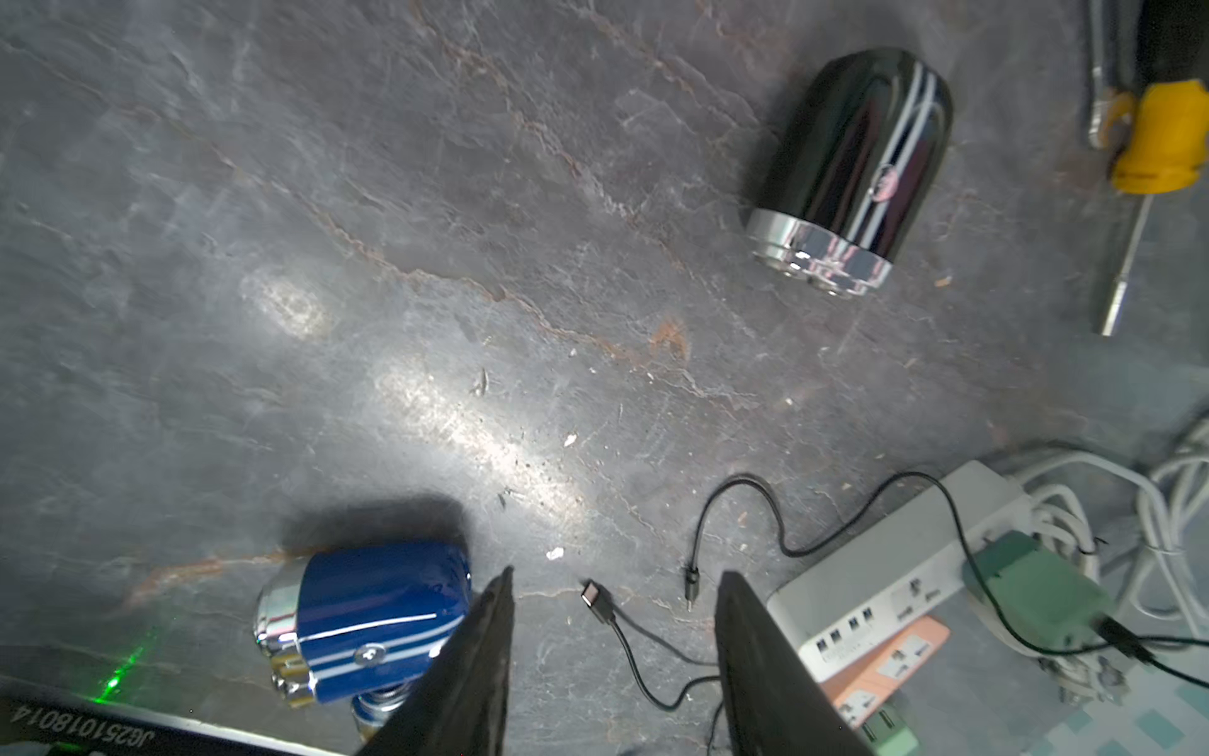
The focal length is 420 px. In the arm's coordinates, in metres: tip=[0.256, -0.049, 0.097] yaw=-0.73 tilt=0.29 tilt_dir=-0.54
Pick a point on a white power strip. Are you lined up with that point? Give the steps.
White power strip: at (879, 584)
Going straight down, the gripper lands at: (549, 411)
Gap right in the picture: about 0.174 m
Gap up in the picture: about -0.117 m
Picture right, in the arm's axes = (cos(yaw), sin(yaw)) = (cos(-0.73), sin(-0.73)) = (0.745, -0.667)
Picture up, in the arm's axes = (-sin(yaw), cos(yaw)) = (0.667, 0.745)
Move = gap right * picture right + gap up * picture up = 0.174 * (0.745, -0.667) + (-0.117) * (0.667, 0.745) = (0.052, -0.203) m
Target = tip + move = (0.256, -0.049) + (0.052, -0.203) = (0.308, -0.252) m
Length of the move = sqrt(0.052^2 + (-0.203)^2) = 0.210 m
Lined up (within 0.02 m)? 0.210 >= 0.02, so no
